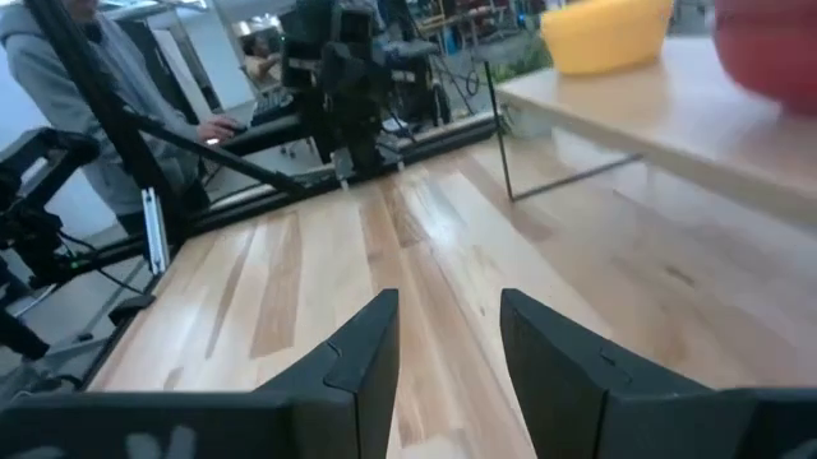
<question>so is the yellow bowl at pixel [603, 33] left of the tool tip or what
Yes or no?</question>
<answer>No.</answer>
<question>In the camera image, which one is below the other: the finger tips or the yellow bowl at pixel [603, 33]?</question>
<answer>The finger tips.</answer>
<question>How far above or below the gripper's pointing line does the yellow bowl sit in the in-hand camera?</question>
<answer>0.093 m up.</answer>
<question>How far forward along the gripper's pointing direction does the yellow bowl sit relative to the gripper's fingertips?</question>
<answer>About 0.307 m.</answer>
